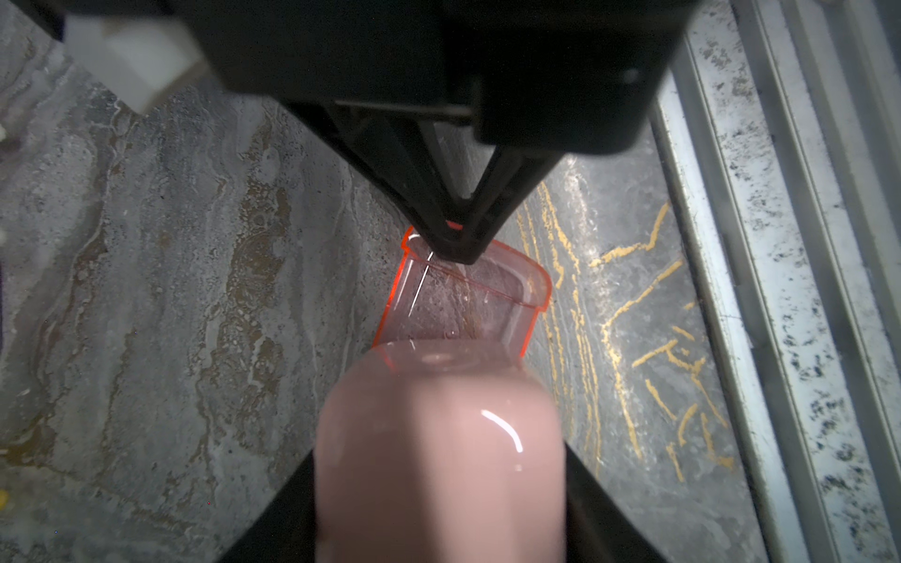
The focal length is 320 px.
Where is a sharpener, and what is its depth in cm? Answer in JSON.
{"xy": [460, 305], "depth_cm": 13.9}
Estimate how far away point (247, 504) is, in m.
0.144
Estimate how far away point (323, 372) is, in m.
0.143
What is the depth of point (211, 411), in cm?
14.8
